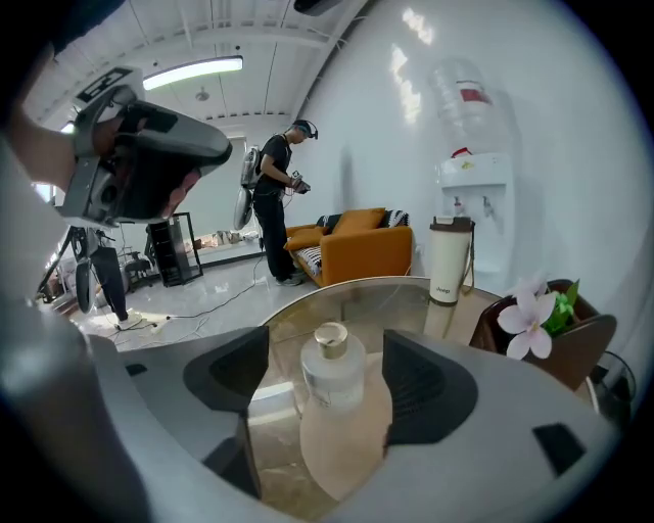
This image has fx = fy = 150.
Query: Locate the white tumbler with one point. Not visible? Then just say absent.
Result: (446, 264)
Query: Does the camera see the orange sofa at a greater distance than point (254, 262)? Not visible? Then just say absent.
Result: no
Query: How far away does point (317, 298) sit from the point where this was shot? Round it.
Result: roughly 0.41 m
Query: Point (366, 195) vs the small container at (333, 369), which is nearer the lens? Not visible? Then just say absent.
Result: the small container at (333, 369)
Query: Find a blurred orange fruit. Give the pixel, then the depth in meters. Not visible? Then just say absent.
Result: absent
